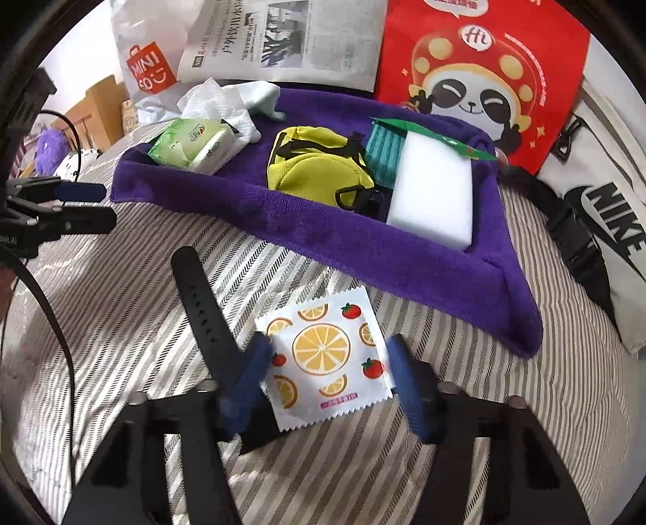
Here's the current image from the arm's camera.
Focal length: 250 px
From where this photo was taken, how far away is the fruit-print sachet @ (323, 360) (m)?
about 0.119m

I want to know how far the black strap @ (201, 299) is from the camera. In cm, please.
about 13.2cm

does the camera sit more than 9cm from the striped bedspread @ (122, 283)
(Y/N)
Y

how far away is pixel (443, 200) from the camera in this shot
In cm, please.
about 13.3cm

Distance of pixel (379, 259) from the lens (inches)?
about 5.1in

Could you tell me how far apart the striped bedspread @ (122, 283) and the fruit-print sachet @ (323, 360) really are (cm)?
about 15.5cm

